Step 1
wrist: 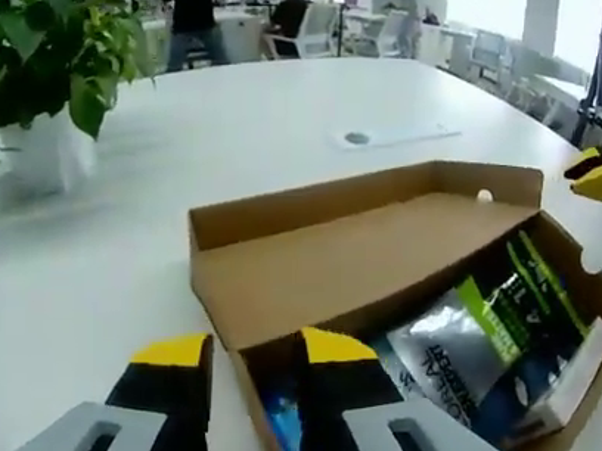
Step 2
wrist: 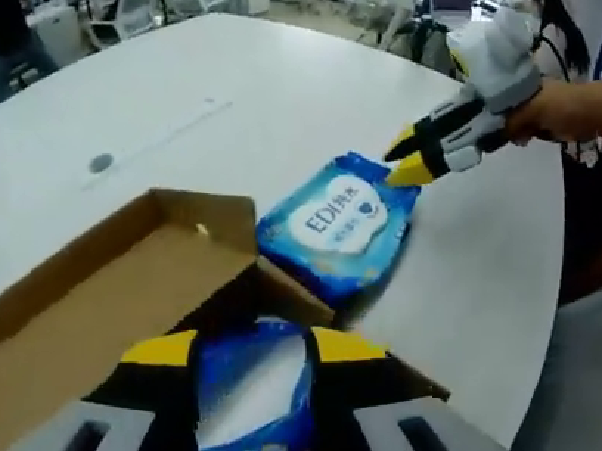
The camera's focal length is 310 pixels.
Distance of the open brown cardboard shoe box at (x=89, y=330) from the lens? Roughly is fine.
Approx. 182 millimetres.
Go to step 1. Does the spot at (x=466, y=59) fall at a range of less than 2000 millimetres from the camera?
No.
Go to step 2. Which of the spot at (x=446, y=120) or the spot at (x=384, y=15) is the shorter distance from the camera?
The spot at (x=446, y=120).
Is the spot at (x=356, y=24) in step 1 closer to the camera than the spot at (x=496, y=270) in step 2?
No.
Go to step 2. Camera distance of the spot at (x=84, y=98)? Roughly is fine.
Approx. 499 millimetres.
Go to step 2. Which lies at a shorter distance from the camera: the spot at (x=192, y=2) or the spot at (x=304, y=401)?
The spot at (x=304, y=401).
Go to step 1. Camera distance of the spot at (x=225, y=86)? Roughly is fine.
Approx. 692 millimetres.
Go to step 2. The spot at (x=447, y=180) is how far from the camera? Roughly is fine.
Approx. 395 millimetres.
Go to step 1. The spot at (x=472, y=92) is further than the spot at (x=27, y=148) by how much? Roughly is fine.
Approx. 551 millimetres.
